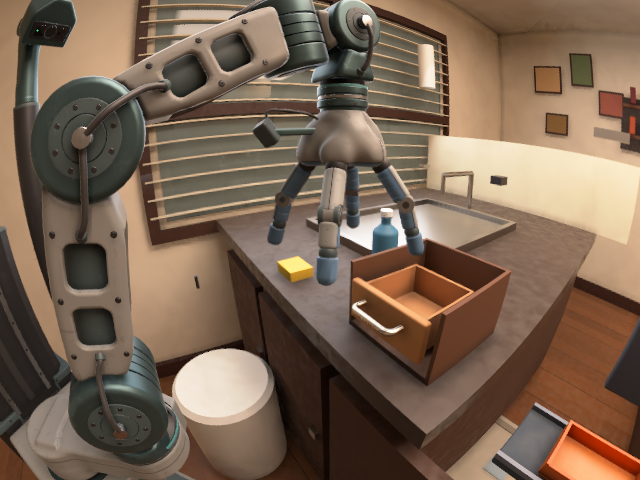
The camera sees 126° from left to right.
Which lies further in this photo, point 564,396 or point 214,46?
point 564,396

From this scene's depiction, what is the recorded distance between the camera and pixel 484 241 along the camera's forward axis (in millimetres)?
993

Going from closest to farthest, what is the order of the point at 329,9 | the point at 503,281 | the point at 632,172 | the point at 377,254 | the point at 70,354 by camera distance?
the point at 70,354 < the point at 329,9 < the point at 503,281 < the point at 377,254 < the point at 632,172

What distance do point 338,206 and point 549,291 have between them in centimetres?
75.8

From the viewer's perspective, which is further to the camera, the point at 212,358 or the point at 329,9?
the point at 212,358

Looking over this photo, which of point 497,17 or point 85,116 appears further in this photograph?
point 497,17

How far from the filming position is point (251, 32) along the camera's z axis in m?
0.203

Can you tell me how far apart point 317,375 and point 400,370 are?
0.274 meters

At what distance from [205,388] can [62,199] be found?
38.05 inches

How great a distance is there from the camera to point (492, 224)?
3.925 ft

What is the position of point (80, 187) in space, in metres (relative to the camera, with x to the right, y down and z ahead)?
(-0.166, -0.036, 0.151)

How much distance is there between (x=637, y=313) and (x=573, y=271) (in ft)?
8.116

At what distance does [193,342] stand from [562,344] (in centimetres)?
259.5

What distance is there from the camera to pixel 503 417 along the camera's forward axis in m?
1.115

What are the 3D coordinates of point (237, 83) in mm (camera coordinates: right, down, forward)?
(-70, -133, 216)

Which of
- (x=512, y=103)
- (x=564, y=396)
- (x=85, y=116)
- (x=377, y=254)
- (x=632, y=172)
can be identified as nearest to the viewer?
(x=85, y=116)

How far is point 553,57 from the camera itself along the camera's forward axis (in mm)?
1872

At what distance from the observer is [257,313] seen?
1.060m

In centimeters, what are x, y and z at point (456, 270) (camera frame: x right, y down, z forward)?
(29.8, 6.6, 58.4)

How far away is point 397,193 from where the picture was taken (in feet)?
1.064

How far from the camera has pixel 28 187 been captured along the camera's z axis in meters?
0.288

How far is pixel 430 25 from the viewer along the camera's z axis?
181.4cm

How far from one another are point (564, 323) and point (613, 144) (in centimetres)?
175.4
